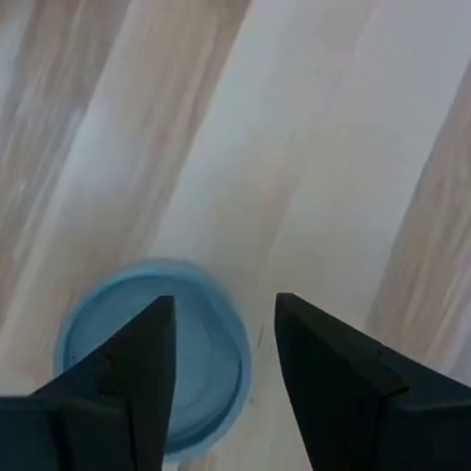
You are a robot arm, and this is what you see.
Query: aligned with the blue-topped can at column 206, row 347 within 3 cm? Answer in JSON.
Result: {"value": false}
